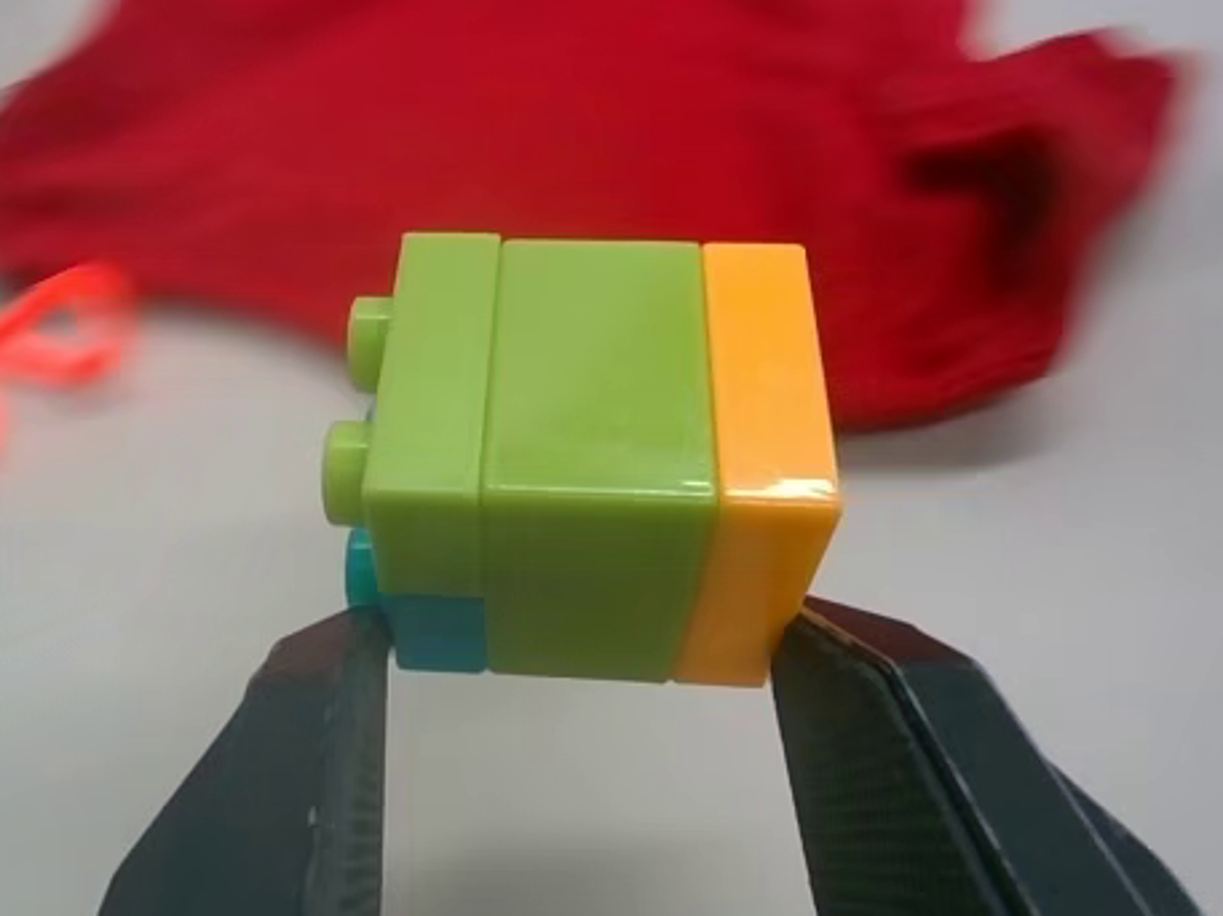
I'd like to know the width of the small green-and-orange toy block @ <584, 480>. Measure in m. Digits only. 0.042
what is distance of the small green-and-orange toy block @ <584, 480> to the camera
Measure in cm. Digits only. 8.3
